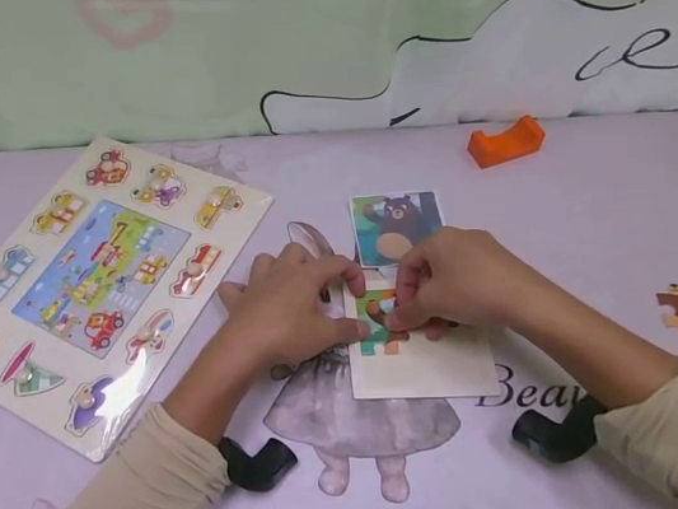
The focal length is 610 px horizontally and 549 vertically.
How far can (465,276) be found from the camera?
446 millimetres

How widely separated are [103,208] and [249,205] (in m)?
0.150

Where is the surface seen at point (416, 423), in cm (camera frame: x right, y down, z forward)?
(5.5, 13.9, 49.0)

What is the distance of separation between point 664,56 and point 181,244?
1.499 feet

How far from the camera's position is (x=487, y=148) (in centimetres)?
59.7

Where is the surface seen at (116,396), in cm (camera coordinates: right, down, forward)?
(-18.3, 12.9, 49.5)

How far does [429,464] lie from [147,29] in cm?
43.5

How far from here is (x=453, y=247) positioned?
0.470m

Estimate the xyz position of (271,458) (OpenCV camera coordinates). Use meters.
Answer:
(-0.050, 0.162, 0.456)

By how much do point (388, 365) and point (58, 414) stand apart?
10.72 inches

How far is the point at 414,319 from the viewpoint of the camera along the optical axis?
509 millimetres

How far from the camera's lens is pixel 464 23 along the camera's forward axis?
0.485 meters

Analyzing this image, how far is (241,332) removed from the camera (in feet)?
1.365

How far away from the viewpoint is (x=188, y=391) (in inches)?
15.88

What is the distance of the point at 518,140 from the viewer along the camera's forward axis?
1.962 feet

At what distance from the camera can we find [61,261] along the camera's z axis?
0.558 metres

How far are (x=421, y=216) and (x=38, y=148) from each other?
425mm

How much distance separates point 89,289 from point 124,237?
6.4 centimetres
